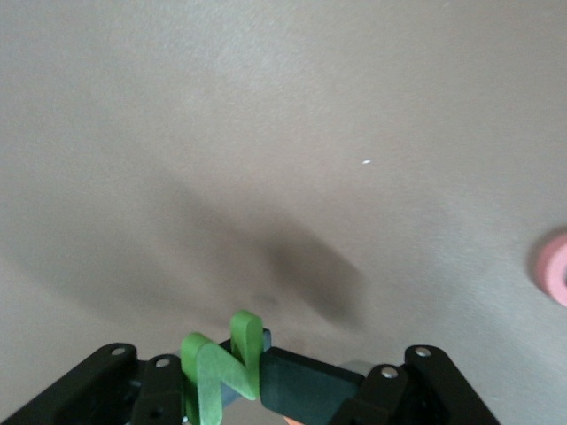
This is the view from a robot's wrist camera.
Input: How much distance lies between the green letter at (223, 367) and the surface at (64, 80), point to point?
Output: 13.6cm.
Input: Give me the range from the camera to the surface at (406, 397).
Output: 9.6cm.
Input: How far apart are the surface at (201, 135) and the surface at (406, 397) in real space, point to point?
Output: 12.3cm.
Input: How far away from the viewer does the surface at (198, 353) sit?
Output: 10.6cm.
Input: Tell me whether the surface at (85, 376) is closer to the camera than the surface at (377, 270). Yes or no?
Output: Yes.
